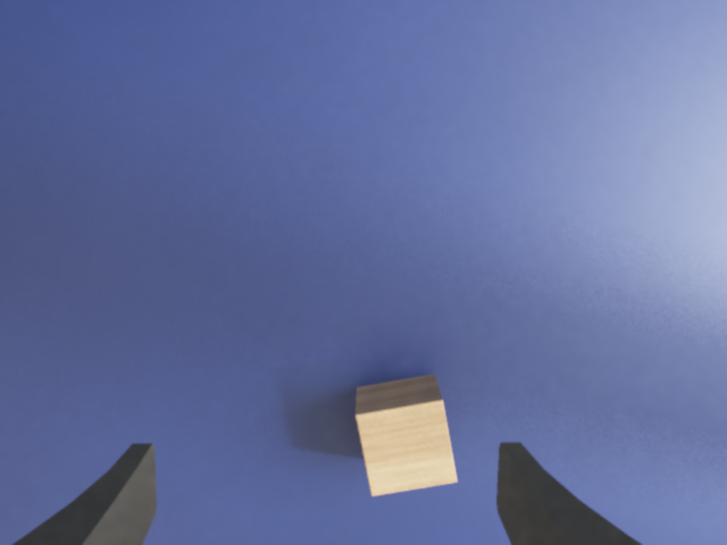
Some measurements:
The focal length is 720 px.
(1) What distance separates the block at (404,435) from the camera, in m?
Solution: 0.264
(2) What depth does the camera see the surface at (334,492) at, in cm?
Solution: 30.2
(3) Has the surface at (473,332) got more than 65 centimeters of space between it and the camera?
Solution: nope
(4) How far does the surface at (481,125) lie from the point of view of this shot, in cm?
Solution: 27.7
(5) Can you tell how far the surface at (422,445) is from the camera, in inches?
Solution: 10.4
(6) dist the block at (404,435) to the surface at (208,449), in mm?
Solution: 88
